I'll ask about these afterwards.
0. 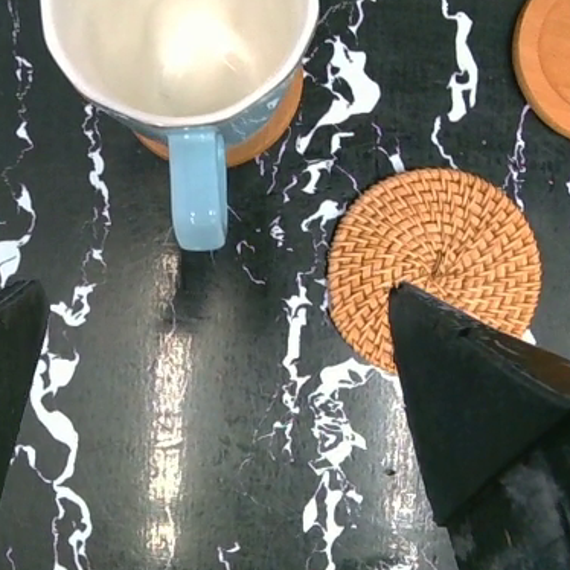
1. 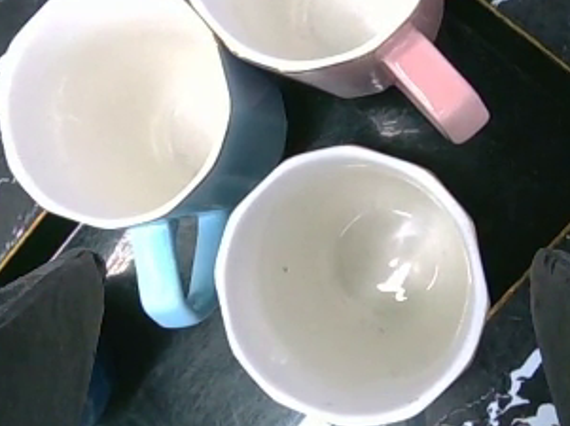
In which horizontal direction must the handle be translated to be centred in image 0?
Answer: Right.
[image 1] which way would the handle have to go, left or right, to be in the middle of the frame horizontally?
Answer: Left.
